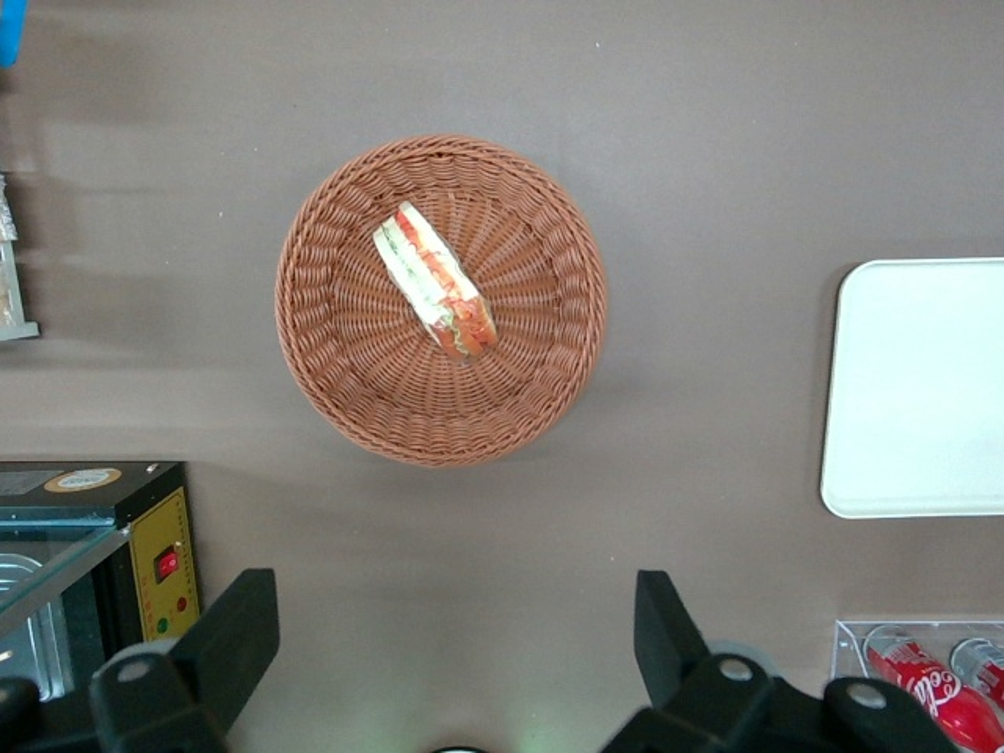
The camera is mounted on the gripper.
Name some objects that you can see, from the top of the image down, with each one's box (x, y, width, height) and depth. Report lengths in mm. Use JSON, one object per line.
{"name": "round wicker basket", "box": [276, 135, 331, 331], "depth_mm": 589}
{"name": "wrapped sandwich", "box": [373, 202, 124, 159], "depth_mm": 504}
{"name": "white rectangular tray", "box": [820, 259, 184, 259], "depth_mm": 619}
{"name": "black yellow toaster oven", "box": [0, 461, 201, 239], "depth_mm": 490}
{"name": "clear plastic bin", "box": [830, 620, 174, 59], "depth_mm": 671}
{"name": "red soda bottle", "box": [864, 626, 140, 127], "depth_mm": 554}

